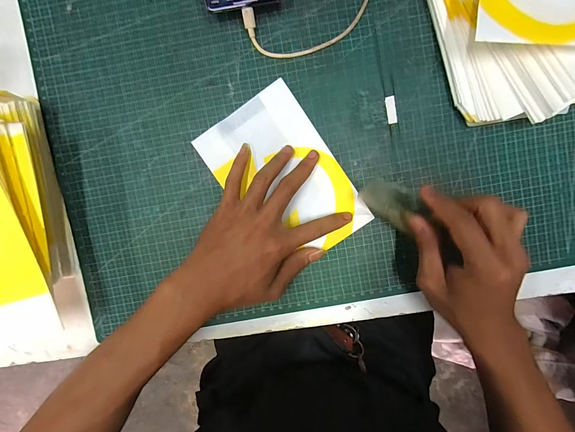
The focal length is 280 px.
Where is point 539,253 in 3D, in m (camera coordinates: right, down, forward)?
(0.266, 0.040, 0.298)

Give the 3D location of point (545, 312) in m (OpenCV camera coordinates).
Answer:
(0.794, 0.296, 0.871)

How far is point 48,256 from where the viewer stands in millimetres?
268

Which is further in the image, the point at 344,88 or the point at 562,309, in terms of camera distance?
the point at 562,309

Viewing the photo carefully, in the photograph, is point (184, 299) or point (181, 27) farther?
point (181, 27)

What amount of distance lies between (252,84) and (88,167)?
19.5cm

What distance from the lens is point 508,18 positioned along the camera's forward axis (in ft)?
0.78

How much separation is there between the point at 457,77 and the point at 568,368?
115.5 centimetres

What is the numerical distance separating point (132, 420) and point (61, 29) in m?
1.35

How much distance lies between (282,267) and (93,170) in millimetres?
228

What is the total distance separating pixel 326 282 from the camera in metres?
0.31

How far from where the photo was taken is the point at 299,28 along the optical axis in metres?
0.29

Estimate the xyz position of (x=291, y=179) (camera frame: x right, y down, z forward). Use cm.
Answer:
(0.4, -3.4, 26.8)

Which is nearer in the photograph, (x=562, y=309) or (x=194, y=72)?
(x=194, y=72)

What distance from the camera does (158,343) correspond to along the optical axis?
0.25 meters

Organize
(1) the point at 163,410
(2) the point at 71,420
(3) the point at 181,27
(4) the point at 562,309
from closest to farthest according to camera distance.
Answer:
1. (2) the point at 71,420
2. (3) the point at 181,27
3. (4) the point at 562,309
4. (1) the point at 163,410

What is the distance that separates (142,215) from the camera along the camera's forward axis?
30.5cm

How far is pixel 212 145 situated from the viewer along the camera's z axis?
29.8cm

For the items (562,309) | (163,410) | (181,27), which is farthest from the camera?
(163,410)

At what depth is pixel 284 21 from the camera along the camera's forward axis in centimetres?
29.0

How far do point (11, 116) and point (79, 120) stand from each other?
5.3 cm

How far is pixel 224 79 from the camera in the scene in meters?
0.29

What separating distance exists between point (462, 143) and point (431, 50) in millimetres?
100
